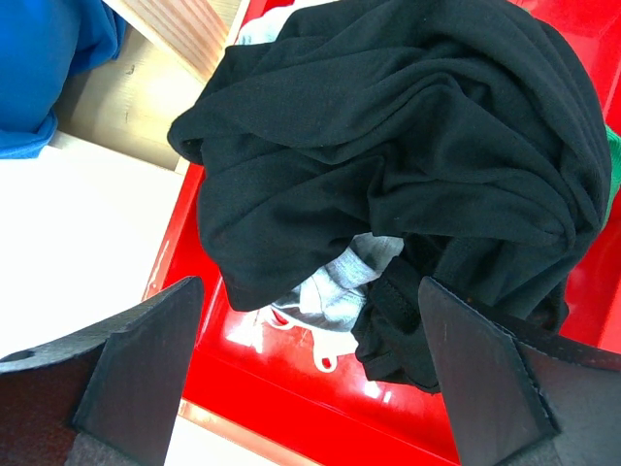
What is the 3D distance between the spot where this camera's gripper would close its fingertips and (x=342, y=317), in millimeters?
121

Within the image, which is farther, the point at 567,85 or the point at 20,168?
the point at 20,168

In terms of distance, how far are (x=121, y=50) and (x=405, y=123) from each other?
335 millimetres

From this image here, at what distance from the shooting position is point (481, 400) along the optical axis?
0.315 feet

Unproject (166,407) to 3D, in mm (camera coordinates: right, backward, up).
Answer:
(-44, -113, -51)

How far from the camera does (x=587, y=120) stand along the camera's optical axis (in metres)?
0.18

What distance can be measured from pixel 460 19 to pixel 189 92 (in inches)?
10.58

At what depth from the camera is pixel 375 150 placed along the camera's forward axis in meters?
0.21

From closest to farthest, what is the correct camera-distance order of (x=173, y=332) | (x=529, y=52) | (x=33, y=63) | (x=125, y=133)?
(x=173, y=332), (x=529, y=52), (x=33, y=63), (x=125, y=133)

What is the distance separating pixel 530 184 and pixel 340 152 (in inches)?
3.66

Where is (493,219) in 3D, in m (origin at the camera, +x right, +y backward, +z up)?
(0.084, -0.177, 0.008)

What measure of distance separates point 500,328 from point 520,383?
1.6 centimetres

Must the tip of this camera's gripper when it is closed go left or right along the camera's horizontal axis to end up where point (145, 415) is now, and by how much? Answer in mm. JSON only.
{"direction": "left", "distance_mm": 43}

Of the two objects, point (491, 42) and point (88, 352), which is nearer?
point (88, 352)

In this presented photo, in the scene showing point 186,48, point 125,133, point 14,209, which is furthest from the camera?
point 14,209

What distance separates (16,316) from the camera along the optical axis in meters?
0.38

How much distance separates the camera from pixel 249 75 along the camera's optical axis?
22.5 centimetres

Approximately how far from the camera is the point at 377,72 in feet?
0.62

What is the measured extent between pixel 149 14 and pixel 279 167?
129mm

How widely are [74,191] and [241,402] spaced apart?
27.4 cm

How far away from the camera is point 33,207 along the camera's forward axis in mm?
391

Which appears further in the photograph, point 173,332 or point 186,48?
point 186,48

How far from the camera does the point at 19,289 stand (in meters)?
0.38

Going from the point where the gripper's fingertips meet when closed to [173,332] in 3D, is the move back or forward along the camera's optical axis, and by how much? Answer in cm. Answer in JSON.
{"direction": "back", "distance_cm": 3.1}

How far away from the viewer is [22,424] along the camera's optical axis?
0.192 feet

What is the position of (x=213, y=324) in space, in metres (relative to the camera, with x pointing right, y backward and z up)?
(-0.088, -0.332, -0.076)

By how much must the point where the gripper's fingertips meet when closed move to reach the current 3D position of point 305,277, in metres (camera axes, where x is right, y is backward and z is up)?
(-0.004, -0.080, -0.005)
